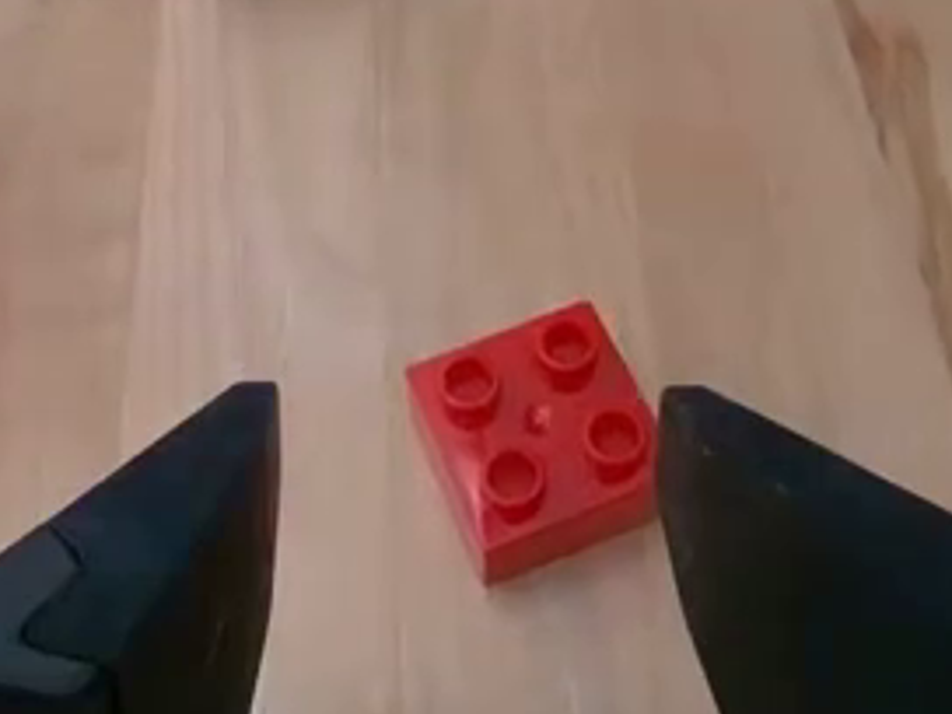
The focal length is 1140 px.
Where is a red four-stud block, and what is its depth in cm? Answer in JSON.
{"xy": [533, 439], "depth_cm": 16.9}
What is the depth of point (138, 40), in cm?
24.1
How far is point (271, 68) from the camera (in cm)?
23.4
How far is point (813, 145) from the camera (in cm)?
21.1
